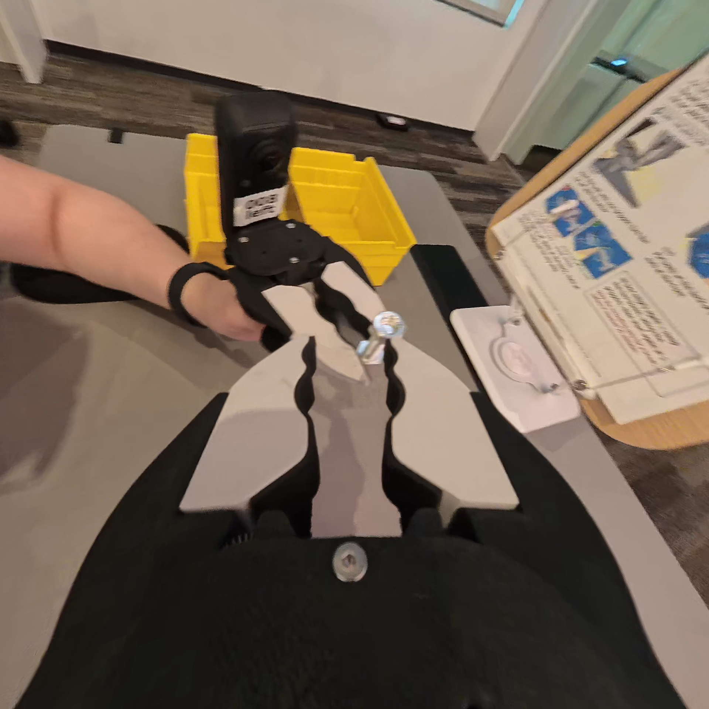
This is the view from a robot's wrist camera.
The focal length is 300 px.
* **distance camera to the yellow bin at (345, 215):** 23 in
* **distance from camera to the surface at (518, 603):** 2 in
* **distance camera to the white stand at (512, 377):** 19 in
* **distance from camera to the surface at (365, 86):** 95 in
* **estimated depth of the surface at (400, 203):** 26 in
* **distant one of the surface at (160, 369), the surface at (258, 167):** the surface at (160, 369)
